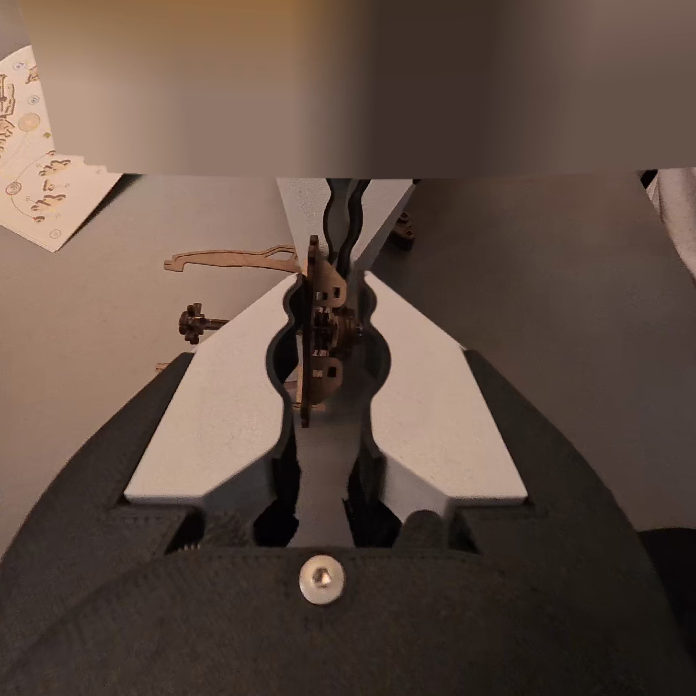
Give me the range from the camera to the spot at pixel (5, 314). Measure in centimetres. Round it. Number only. 21
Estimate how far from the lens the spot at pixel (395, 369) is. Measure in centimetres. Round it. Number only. 9
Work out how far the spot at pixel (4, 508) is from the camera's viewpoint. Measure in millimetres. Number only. 177
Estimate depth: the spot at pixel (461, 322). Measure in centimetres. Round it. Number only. 22
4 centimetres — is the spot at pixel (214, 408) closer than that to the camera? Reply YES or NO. NO
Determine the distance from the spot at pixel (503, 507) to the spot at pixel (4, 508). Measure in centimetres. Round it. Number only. 22
